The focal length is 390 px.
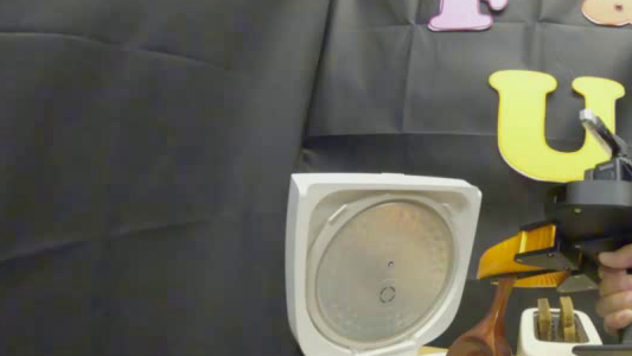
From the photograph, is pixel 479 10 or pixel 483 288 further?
pixel 479 10

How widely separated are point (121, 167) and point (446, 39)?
899 mm

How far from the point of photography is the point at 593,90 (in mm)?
779

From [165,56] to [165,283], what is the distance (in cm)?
53.9

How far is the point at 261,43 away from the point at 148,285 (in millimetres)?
710

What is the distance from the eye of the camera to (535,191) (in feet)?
2.66

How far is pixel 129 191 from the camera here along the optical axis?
70.6 cm

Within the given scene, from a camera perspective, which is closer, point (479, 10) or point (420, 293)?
point (420, 293)

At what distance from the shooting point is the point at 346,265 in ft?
1.33

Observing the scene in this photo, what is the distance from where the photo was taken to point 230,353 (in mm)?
828

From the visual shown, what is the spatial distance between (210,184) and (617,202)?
0.80m

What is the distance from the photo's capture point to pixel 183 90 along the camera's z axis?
80.2 cm

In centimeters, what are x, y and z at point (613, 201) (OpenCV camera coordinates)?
(18.4, 0.8, 18.4)

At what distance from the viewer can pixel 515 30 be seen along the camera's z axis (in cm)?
91.2

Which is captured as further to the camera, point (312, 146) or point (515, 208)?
point (312, 146)

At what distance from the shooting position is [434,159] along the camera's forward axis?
940mm

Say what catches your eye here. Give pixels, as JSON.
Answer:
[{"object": "wooden spoon", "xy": [483, 354]}]

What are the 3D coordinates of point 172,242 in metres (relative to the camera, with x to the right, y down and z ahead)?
(-0.316, 0.136, 0.769)
